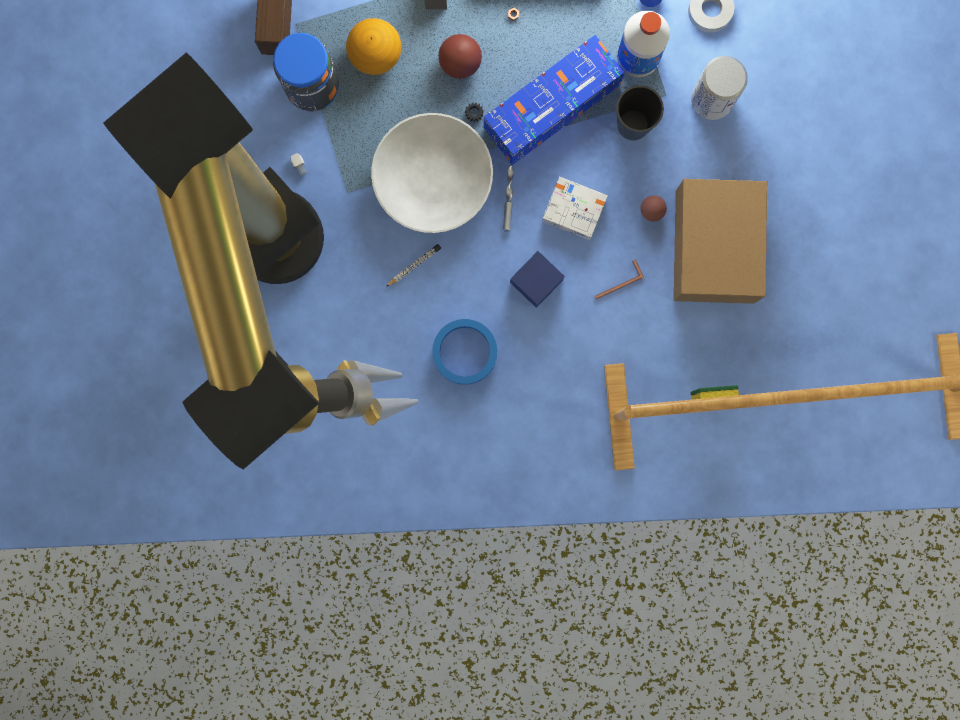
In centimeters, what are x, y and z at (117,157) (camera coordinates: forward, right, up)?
(213.6, -56.0, 31.3)

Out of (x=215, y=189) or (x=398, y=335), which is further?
(x=398, y=335)

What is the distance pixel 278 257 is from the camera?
6.503ft

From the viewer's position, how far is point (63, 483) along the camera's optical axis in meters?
2.10

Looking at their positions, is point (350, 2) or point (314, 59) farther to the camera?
point (350, 2)

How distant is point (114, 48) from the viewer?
2151 mm

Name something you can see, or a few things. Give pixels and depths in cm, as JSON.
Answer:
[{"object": "jar", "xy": [306, 72], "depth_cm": 200.3}]

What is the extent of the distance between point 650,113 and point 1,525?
1164 mm

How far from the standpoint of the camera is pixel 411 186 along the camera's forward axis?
6.973 ft

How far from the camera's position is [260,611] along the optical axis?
2945 millimetres

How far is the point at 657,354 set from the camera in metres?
2.11

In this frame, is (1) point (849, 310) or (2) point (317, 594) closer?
(1) point (849, 310)

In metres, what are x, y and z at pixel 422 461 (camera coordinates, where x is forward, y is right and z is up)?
(2.095, -0.087, -0.154)

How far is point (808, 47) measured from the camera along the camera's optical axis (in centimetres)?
214.5

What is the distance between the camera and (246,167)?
5.485 ft

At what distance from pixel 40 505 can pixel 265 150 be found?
0.64 m

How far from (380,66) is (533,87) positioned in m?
0.23

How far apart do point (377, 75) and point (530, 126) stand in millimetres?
264
